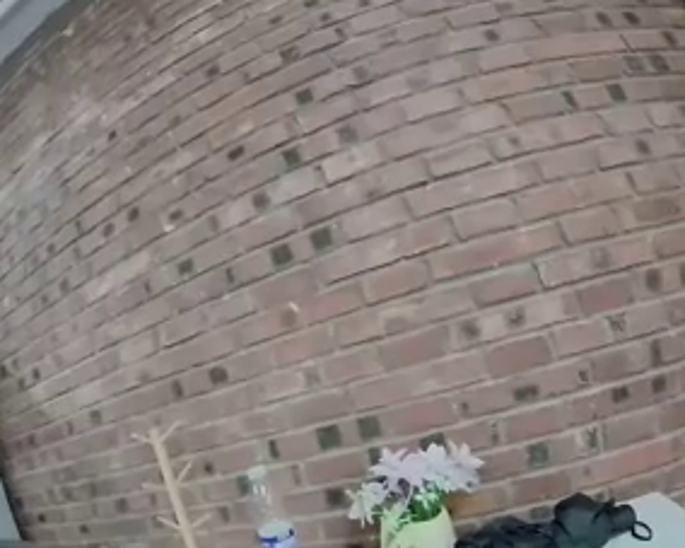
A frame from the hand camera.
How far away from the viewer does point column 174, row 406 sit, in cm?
The depth is 66.6 centimeters.
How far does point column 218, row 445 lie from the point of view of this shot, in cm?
Somewhere near 63.8 centimeters.
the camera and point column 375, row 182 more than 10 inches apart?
yes
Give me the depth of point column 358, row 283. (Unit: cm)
It's about 67.3 centimeters away.
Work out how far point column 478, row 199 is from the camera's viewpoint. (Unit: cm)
It's 68.0 centimeters away.
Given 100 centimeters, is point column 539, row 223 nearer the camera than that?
yes
